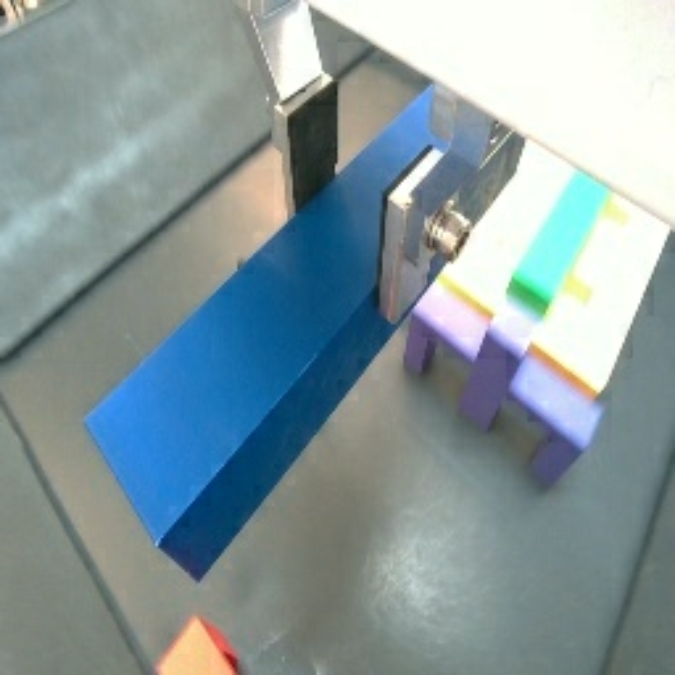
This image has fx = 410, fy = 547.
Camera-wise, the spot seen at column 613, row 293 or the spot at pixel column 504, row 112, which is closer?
the spot at pixel column 504, row 112
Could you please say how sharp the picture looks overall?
Somewhat soft, with slight blur.
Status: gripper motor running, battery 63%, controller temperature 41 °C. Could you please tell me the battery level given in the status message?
The battery level is 63%.
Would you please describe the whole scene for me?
A metal gripper has its two fingers on either side of a long blue block above a dark grey surface. To the right is a structure with purple legs, a pale top and a green piece on it, and part of an orange-red object shows at the bottom edge.
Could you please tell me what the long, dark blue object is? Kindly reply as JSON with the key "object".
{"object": "rectangular block"}
